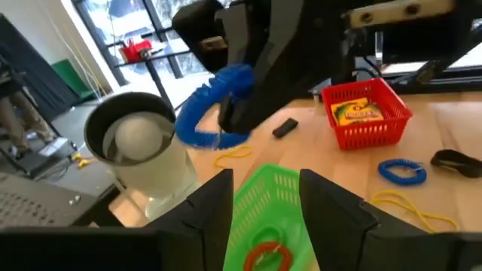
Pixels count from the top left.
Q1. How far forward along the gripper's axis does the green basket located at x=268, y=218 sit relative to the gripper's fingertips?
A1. Moving straight along its axis, the tool tip reaches the level of the green basket located at x=268, y=218 after 17.9 cm.

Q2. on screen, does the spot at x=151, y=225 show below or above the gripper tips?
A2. In the frame, the spot at x=151, y=225 is below the gripper tips.

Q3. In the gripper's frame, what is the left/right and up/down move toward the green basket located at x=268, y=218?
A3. To line the gripper up with the green basket located at x=268, y=218 in its own frame, it should move 2.4 cm right and 16.2 cm down.

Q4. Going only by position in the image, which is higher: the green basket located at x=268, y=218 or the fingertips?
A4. The fingertips are higher in the image.

